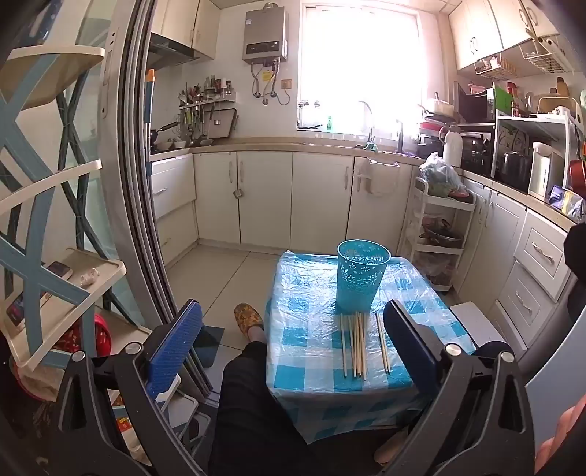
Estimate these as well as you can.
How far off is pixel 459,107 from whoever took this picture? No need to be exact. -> Roughly 1.02 m
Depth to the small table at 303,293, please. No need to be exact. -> Roughly 0.62 m
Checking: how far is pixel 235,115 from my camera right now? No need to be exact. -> Roughly 1.71 m
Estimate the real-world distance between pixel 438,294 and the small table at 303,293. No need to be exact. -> Roughly 1.08 m
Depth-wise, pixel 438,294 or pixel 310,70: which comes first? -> Pixel 438,294
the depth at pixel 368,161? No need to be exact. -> Roughly 1.14 m
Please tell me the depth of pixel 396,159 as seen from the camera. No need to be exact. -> Roughly 1.17 m
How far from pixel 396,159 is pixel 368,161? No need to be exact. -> Roughly 0.20 m
